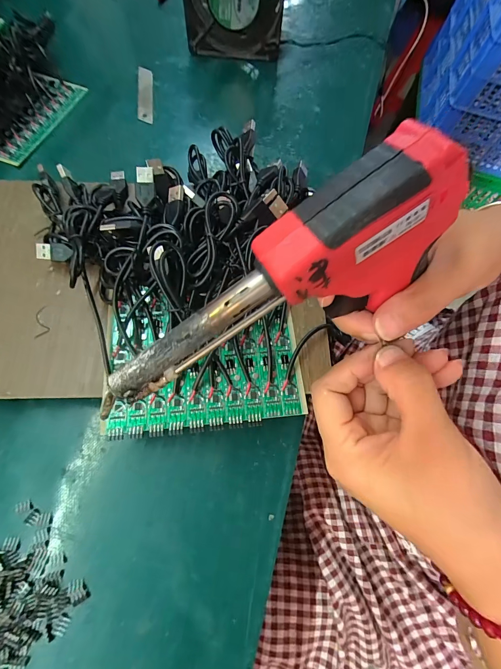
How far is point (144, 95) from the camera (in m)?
0.379
